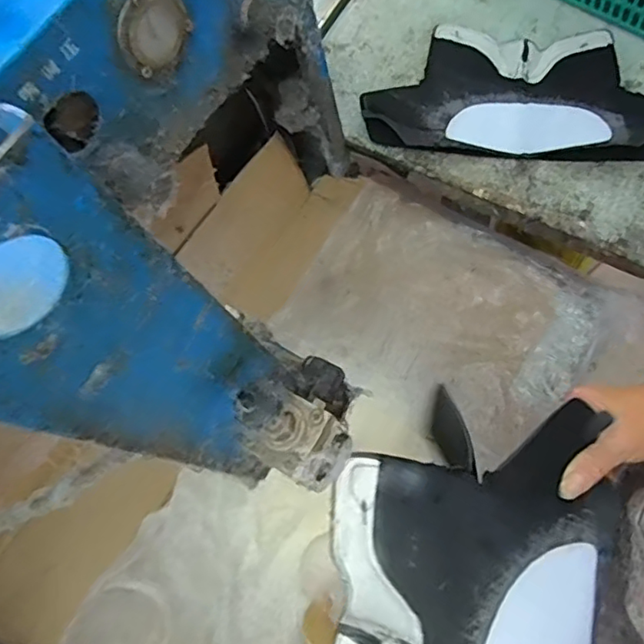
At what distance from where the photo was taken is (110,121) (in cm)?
39.3

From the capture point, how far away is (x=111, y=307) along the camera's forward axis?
16.9 centimetres

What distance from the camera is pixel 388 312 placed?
675mm

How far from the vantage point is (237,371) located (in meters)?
0.262

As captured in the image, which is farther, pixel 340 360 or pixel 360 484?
pixel 340 360

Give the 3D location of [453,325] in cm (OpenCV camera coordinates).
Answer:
(15.9, 0.2, 67.5)

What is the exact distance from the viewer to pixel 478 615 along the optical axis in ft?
1.277

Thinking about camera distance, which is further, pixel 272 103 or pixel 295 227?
pixel 295 227

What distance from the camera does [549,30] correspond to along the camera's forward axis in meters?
0.701

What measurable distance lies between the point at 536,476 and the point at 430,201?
427 millimetres

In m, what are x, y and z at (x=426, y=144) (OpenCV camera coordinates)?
(0.127, -0.216, 0.667)

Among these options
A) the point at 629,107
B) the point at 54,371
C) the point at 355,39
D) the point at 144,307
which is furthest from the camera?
the point at 355,39

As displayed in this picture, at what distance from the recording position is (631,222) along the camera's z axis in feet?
2.001

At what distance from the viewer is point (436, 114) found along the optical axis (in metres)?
0.669

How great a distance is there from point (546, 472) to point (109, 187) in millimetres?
356

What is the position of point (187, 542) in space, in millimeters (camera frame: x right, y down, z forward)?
(-126, 212, 615)

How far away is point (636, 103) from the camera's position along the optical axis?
0.615 m

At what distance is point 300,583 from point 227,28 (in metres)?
0.532

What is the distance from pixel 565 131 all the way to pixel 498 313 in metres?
0.233

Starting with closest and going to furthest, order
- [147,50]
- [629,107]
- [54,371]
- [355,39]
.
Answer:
[54,371]
[147,50]
[629,107]
[355,39]

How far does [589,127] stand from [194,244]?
47.7 centimetres

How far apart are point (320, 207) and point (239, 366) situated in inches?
21.66

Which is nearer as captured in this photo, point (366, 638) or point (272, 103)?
point (366, 638)
